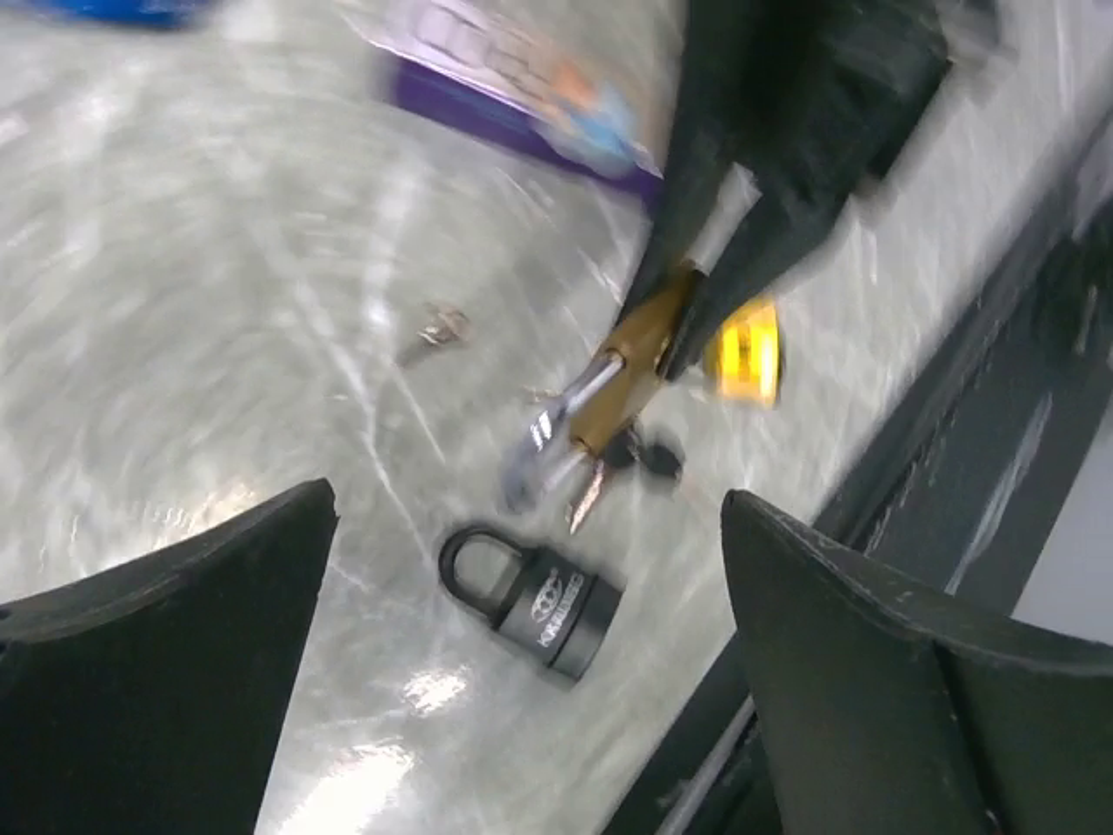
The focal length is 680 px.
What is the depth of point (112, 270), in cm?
30.6
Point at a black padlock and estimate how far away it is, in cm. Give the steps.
Position in the image: (559, 607)
Edge pixels: (444, 545), (603, 639)
Apparent size = √((603 - 444)² + (639 - 545)²) = 185 px
Actual size ≈ 9.0 cm
Depth = focal length · actual size / apparent size = 680 · 9.0 / 185 = 33.1 cm
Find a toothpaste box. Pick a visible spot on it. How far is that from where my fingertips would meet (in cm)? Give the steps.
Where the fingertips would meet: at (527, 503), depth ≈ 14.9 cm
Toothpaste box: at (473, 73), depth ≈ 34.8 cm
Ahead = object depth - fingertip depth = 34.8 - 14.9 = 19.9 cm
Right of the fingertips ≈ -3.5 cm
Down from the fingertips ≈ -19.7 cm
Total distance = √(ahead² + right² + down²) = √(19.9² + (-3.5)² + (-19.7)²) = 28.2 cm
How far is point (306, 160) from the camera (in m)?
0.348
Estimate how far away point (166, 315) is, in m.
0.312
